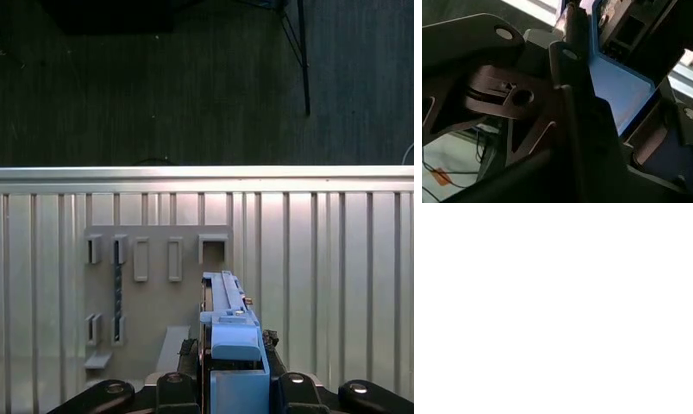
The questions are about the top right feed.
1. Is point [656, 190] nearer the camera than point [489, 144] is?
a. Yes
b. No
a.
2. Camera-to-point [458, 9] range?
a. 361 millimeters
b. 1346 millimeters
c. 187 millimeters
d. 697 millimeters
b.
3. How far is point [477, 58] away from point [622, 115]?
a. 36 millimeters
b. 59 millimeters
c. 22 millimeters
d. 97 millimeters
b.
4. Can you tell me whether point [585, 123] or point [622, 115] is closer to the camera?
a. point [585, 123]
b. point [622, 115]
a.
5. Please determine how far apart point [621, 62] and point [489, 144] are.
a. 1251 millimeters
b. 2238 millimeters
a.
